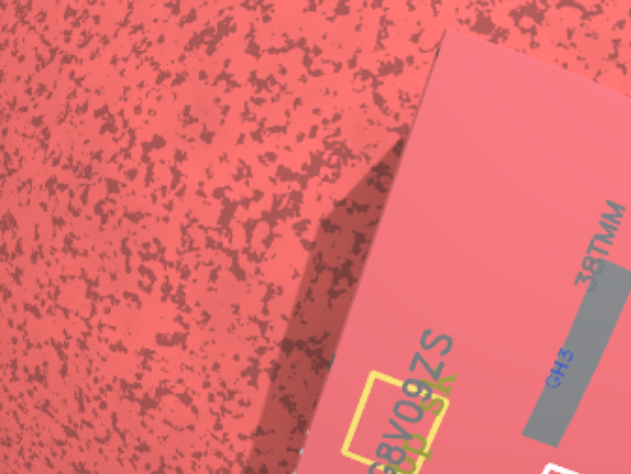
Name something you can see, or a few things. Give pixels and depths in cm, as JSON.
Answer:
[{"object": "box", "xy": [540, 381], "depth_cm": 12.0}]

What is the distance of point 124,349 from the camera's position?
9.22 inches

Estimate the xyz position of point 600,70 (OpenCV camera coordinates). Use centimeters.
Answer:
(10.0, -6.3, 17.1)

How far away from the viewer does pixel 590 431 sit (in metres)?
0.12

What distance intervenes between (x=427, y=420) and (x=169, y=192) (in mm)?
144

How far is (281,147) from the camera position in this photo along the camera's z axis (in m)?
0.21

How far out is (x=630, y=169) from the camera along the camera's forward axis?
111 millimetres

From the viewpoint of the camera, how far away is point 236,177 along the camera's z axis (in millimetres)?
212

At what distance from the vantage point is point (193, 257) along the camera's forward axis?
22.0cm

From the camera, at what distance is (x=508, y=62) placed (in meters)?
0.12

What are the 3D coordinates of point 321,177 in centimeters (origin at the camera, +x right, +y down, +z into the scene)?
(0.2, -2.2, 20.3)

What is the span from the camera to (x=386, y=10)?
7.52 inches
